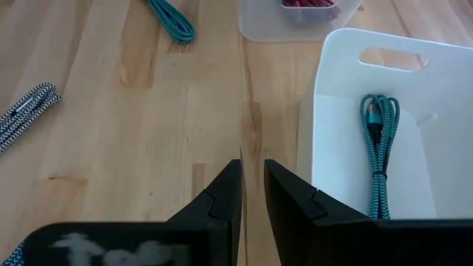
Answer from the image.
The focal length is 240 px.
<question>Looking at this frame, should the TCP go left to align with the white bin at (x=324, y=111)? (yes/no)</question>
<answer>No.</answer>
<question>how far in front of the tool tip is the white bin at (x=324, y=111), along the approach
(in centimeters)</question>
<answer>14.0 cm.</answer>
